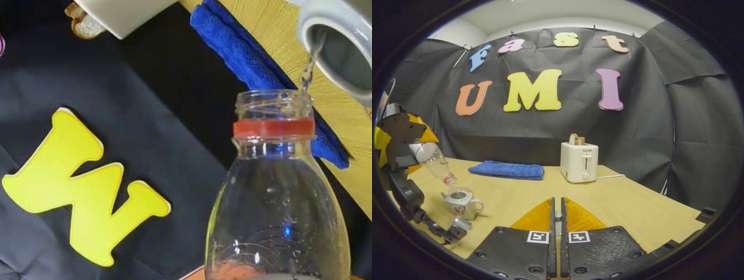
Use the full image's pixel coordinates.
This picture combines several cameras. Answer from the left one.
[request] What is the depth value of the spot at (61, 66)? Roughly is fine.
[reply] 599 mm
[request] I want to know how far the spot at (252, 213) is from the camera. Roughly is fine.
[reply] 91 mm
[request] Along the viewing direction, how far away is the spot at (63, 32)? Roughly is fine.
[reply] 587 mm
